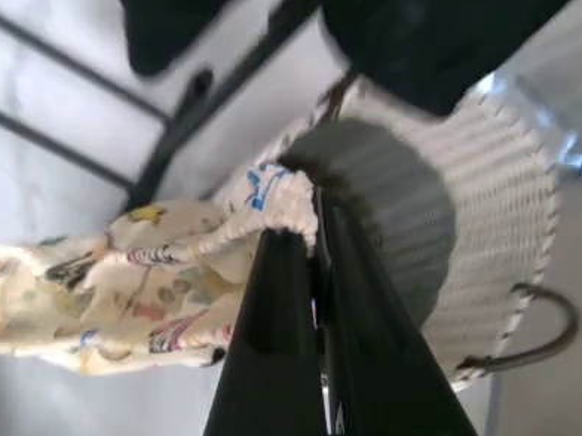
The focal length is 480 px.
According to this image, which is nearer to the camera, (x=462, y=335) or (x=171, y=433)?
(x=462, y=335)

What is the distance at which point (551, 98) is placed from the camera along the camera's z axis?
1419 mm

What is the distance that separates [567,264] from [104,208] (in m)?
1.035

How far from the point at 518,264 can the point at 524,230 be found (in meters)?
0.059

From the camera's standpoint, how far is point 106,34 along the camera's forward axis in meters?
0.816

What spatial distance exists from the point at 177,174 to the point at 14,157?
0.259 metres

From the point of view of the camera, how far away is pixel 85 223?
0.751 m

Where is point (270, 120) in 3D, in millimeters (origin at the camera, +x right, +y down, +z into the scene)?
(-41, -193, 959)

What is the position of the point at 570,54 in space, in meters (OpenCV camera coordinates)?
(0.707, -0.415, 1.246)

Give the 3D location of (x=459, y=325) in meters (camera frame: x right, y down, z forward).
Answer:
(0.202, 0.130, 0.588)

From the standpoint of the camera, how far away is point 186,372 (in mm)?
797

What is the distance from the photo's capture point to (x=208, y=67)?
90.1cm

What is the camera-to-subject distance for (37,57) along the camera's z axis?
29.57 inches

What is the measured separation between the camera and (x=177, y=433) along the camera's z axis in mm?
767

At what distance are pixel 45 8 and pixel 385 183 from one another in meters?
0.631

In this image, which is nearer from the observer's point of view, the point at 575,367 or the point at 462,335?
the point at 462,335

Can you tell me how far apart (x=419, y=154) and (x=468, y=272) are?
0.187 meters

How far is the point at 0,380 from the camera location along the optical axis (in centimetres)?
65.8

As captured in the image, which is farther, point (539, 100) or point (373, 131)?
point (539, 100)

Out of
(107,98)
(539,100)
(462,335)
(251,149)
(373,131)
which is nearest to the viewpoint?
(462,335)

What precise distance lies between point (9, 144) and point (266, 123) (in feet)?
1.498

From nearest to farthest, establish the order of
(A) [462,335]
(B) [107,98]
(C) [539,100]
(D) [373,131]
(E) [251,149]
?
1. (A) [462,335]
2. (D) [373,131]
3. (B) [107,98]
4. (E) [251,149]
5. (C) [539,100]

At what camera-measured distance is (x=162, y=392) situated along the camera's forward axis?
0.767m
